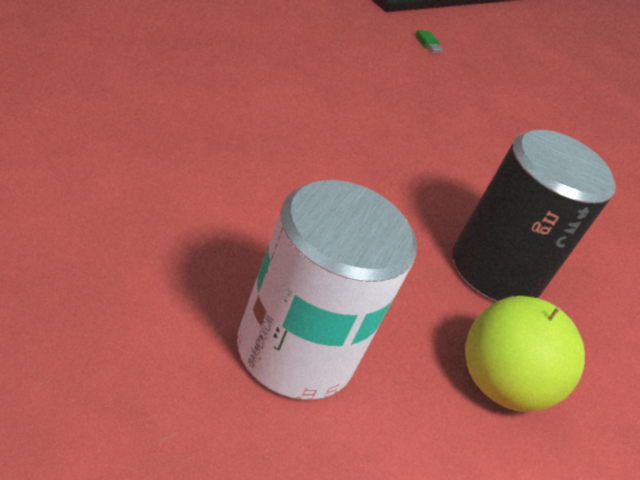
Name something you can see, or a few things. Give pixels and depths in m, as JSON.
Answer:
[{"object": "can", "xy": [532, 215], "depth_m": 0.495}]

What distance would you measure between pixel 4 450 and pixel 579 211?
0.36 metres

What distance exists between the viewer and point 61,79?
1.928 feet

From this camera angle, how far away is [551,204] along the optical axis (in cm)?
48.5

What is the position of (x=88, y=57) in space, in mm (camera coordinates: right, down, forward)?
(-190, -150, 620)

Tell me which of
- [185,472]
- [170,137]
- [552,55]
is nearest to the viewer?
[185,472]

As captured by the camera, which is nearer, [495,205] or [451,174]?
[495,205]

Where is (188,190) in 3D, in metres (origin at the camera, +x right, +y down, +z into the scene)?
(-0.094, -0.035, 0.538)

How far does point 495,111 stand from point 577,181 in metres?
0.29

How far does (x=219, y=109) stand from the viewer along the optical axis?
24.49 inches

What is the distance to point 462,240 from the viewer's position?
553 millimetres

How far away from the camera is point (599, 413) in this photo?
50.0 cm

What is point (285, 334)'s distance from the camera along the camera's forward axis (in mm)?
400

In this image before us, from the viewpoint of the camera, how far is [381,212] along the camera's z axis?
402 mm

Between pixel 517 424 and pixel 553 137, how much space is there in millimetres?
196

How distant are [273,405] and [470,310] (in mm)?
177

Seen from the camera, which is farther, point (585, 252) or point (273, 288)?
point (585, 252)

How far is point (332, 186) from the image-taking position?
0.41 m
